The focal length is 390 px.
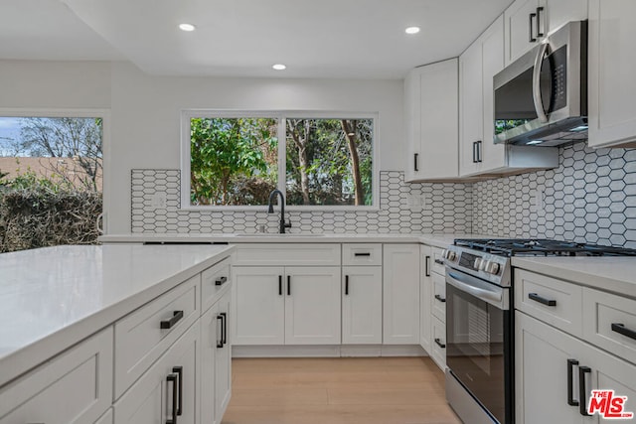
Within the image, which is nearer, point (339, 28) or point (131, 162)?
point (339, 28)

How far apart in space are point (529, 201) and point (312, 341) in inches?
74.1

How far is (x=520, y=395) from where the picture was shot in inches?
62.5

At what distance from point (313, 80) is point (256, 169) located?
978 millimetres

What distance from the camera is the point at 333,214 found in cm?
362

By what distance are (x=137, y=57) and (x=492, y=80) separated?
8.73 feet

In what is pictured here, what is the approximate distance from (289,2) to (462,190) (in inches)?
88.9

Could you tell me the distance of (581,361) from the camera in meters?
1.24

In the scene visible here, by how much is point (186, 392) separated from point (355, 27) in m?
2.35

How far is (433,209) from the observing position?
3.61 metres

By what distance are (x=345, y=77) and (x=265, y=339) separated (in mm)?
2374

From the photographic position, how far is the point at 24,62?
3537mm

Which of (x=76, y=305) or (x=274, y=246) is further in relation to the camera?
(x=274, y=246)

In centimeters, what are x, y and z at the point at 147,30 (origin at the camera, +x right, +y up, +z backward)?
(-116, 124, -264)

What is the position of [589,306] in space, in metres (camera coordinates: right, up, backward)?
(0.84, -0.29, -1.20)

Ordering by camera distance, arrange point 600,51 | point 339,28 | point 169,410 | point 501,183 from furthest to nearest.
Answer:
1. point 501,183
2. point 339,28
3. point 600,51
4. point 169,410

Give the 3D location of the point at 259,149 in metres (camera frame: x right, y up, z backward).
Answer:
(-0.55, 0.60, -3.70)

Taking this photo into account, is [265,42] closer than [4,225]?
Yes

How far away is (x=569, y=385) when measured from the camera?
1.27 m

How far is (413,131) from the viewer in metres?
3.31

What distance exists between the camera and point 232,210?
359 centimetres

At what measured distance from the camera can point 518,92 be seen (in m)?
2.05

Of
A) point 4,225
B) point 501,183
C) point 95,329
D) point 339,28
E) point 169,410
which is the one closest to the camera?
point 95,329
